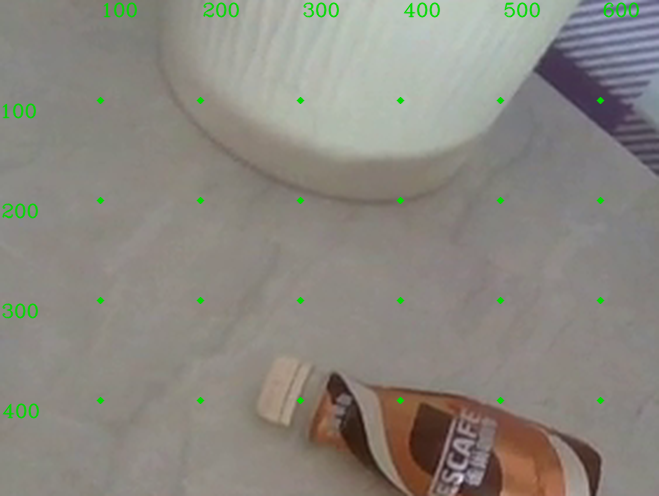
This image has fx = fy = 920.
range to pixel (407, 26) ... 46.9 cm
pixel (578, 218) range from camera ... 63.3 cm
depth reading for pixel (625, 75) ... 76.7 cm
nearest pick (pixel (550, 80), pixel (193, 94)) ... pixel (193, 94)
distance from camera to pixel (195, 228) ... 51.7 cm
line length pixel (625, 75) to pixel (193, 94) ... 38.6 cm
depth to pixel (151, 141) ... 54.9 cm
